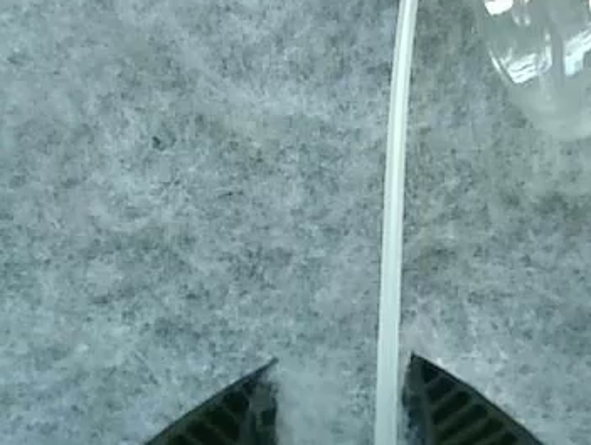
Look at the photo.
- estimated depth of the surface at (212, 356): 5.3 inches
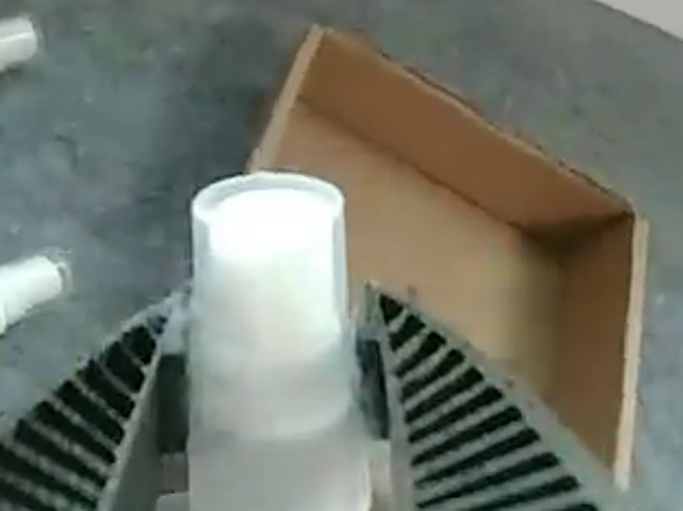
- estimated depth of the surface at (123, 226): 13.0 inches
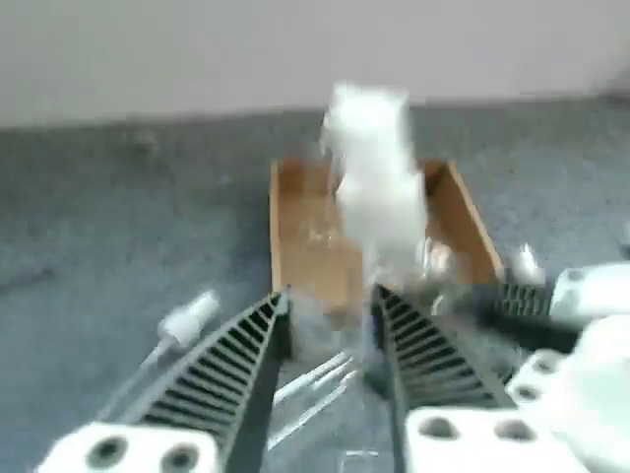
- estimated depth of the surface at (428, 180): 14.3 inches
